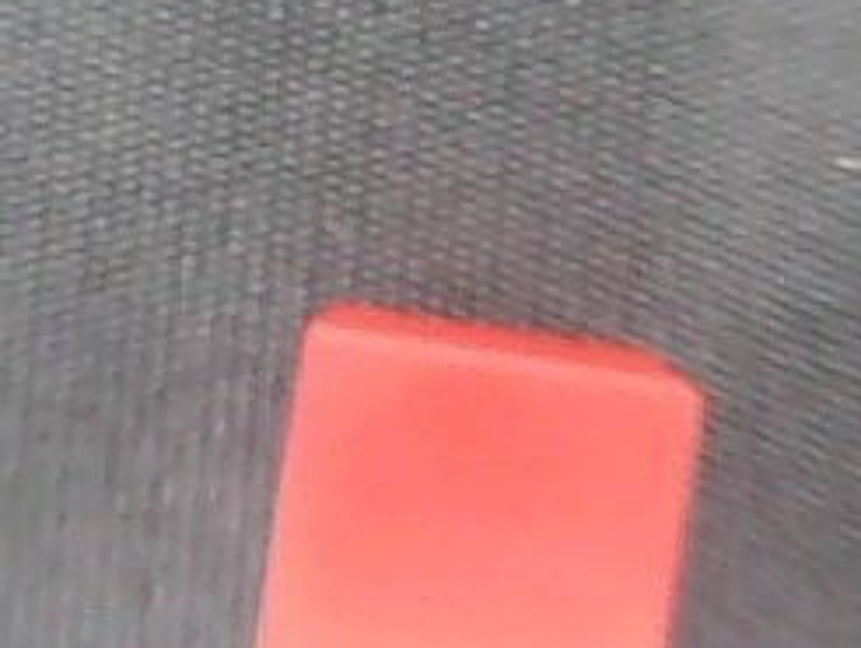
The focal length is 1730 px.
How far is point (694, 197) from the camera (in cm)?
18.1
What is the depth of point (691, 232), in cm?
18.1
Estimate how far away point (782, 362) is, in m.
0.181
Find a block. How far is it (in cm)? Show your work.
Pixel: (477, 541)
Endpoints: (273, 515), (681, 575)
Size in pixels = √((681 − 273)² + (575 − 515)²) = 412 px
True size ≈ 3.5 cm
Depth = focal length × true size ÷ size in pixels = 1730 × 3.5 ÷ 412 = 14.7 cm
